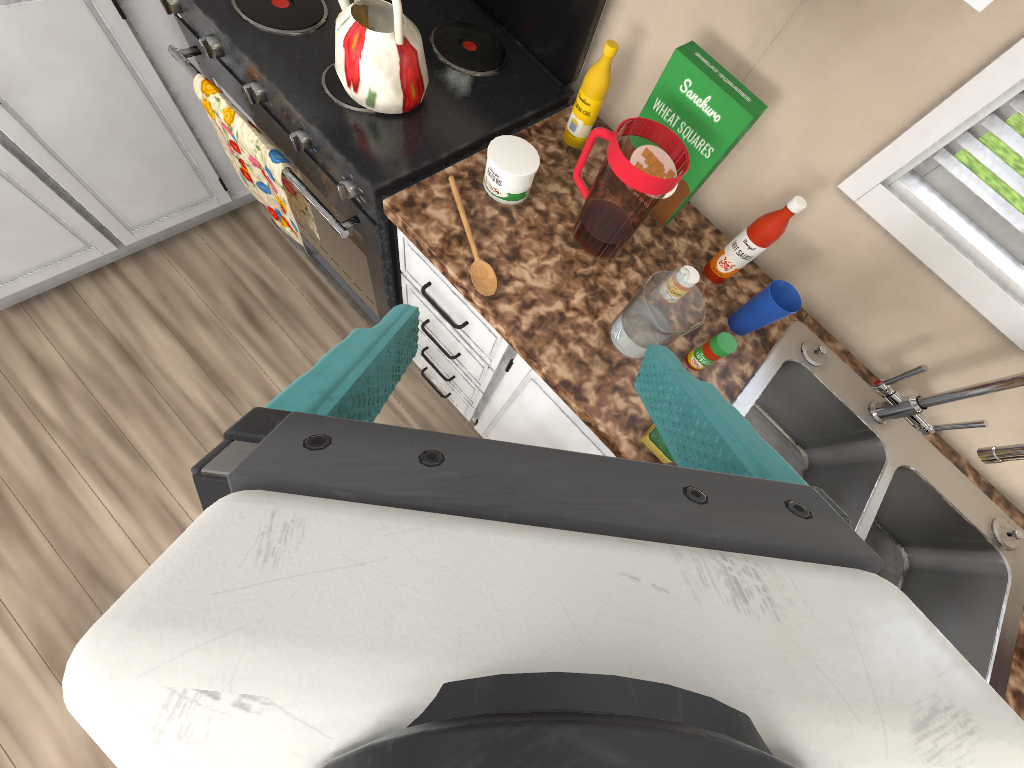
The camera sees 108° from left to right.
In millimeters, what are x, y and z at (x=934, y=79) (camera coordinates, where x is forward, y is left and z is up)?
(583, -658, 474)

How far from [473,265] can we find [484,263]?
22 mm

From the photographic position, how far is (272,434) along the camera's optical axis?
0.068m

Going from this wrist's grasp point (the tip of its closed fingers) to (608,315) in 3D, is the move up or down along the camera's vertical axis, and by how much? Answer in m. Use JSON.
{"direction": "up", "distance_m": 0.125}

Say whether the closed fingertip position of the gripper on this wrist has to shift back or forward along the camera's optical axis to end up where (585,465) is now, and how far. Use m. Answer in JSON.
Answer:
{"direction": "back", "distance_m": 0.111}

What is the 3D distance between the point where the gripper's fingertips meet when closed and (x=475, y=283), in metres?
0.573

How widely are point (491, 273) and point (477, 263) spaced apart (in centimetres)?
3.5

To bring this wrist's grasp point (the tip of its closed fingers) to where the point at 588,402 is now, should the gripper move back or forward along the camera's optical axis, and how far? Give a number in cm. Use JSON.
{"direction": "forward", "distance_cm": 51.7}

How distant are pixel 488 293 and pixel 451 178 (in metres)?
0.282

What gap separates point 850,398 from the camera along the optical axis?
85.0 cm

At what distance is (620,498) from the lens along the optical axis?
6.7 centimetres

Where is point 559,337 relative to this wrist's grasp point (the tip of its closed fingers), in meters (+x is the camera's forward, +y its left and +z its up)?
(0.550, -0.084, 0.074)

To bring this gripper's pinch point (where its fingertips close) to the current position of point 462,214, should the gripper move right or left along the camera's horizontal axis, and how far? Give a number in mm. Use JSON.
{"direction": "left", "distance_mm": 111}

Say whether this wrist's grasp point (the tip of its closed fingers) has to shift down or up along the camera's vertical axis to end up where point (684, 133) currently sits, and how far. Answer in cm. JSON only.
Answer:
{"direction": "up", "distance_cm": 48.2}

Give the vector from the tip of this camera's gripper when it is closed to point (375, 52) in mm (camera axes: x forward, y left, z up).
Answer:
(518, 266, 605)

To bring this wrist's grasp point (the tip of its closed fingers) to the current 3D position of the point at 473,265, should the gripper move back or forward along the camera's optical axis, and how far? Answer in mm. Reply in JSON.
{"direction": "forward", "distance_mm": 551}

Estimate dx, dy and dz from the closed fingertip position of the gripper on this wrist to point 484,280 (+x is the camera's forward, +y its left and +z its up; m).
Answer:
(0.548, 0.063, 0.185)

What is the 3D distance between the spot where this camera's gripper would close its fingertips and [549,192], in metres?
0.797

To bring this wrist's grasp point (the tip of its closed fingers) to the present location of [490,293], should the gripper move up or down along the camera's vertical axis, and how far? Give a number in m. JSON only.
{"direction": "up", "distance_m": 0.157}

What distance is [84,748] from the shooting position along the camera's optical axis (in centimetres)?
101.3
